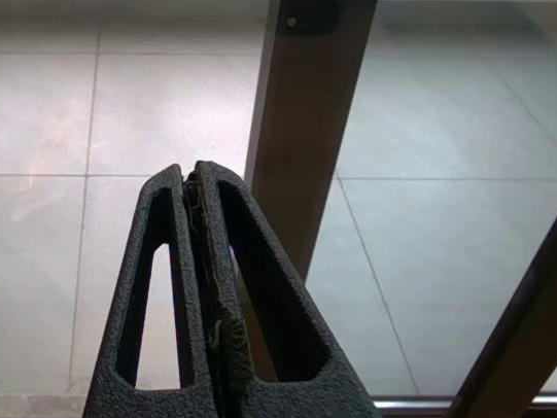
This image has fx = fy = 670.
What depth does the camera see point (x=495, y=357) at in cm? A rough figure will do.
~82 cm
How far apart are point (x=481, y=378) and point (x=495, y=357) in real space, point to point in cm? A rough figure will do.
~5 cm
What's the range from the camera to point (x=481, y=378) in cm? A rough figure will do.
~87 cm
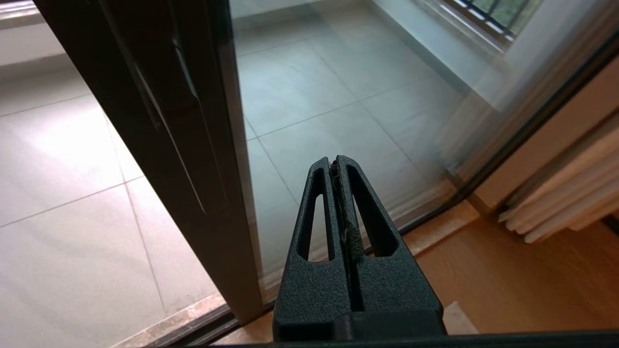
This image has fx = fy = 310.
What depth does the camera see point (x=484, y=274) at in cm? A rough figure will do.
~125 cm
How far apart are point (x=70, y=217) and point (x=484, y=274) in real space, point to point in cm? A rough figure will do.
~170 cm
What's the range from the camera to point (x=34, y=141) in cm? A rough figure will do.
~143 cm
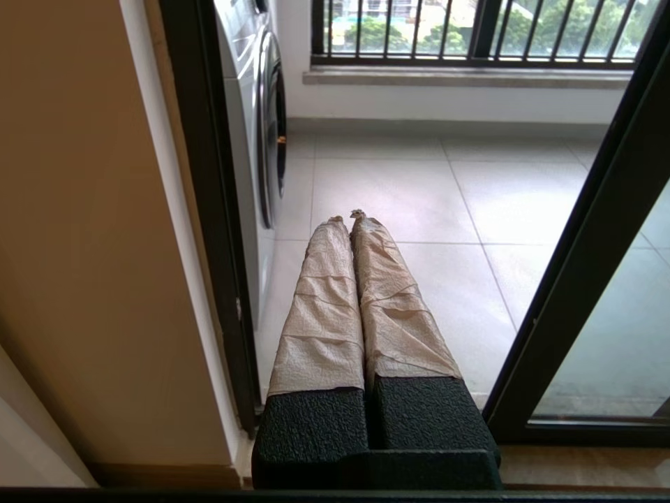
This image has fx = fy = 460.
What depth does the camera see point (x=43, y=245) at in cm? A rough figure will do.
~57 cm
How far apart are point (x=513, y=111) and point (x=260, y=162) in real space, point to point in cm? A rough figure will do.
~182 cm
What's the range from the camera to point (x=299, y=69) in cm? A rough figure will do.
~231 cm
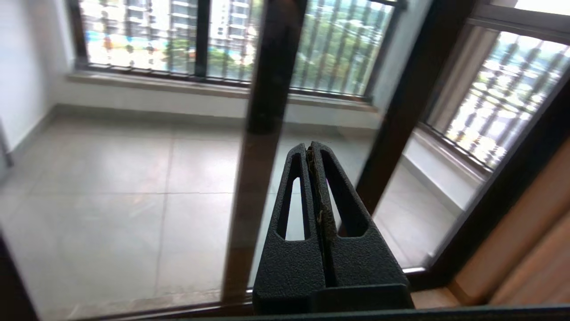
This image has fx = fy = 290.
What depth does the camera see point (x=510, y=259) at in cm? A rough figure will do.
~108 cm
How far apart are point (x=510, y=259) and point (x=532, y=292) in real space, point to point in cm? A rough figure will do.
~12 cm
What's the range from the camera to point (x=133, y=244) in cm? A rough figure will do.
~130 cm
